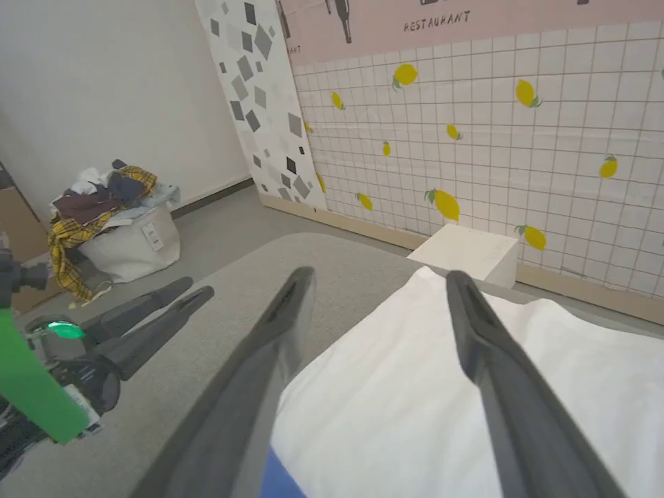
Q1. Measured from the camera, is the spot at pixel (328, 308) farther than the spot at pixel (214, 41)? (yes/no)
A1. no

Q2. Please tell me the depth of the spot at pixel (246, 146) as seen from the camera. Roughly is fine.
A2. 6 feet

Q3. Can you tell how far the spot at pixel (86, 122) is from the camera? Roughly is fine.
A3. 6 feet

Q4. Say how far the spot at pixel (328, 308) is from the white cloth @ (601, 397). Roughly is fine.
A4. 1 foot

